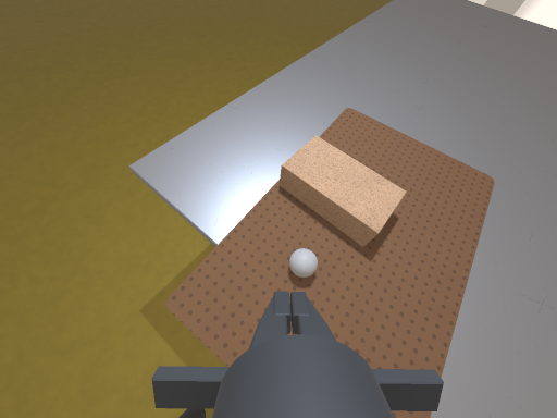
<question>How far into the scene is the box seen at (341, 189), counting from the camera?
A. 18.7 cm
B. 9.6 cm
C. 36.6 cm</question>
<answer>C</answer>
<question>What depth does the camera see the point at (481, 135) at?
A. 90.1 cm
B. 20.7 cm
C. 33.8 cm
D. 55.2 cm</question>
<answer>D</answer>
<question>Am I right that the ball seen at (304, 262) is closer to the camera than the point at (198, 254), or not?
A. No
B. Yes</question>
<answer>B</answer>
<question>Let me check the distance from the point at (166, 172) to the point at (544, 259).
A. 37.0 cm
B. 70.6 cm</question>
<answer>B</answer>
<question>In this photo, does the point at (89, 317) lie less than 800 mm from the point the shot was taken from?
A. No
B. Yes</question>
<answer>A</answer>
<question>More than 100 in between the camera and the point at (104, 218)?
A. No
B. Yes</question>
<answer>A</answer>
